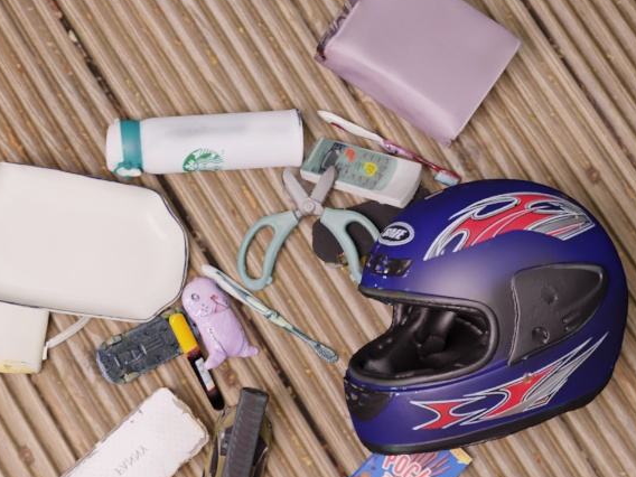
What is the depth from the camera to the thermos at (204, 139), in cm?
118.5
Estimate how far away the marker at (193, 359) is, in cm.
115.6
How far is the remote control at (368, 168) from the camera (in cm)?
118.2
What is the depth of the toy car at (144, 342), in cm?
116.4
